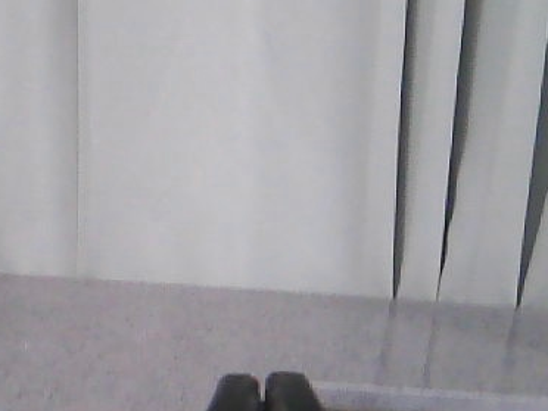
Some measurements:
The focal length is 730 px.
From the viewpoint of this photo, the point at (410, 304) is 64 centimeters away.
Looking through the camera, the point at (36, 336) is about 51 centimeters away.
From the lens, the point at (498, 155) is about 63 centimeters away.
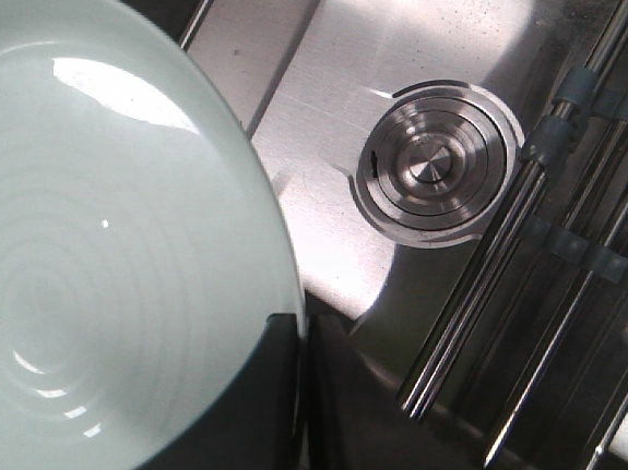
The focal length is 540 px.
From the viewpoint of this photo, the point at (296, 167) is 46 centimeters away.
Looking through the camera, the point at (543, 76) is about 40 centimeters away.
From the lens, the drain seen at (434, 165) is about 41 centimeters away.
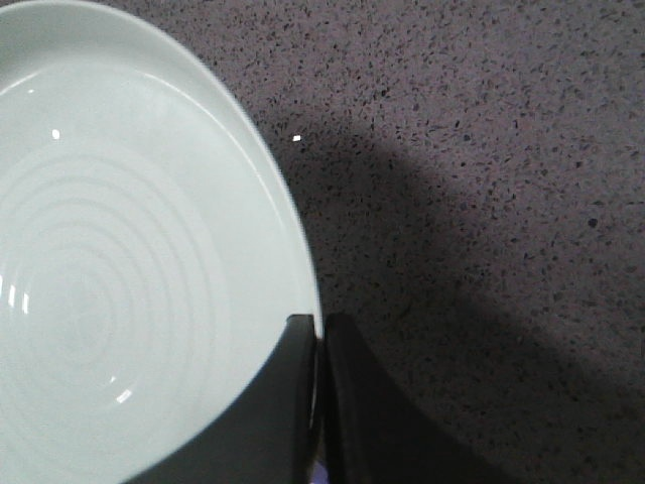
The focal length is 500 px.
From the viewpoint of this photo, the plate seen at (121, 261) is 15 centimeters away.
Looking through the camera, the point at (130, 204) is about 15 centimeters away.
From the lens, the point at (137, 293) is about 15 centimeters away.
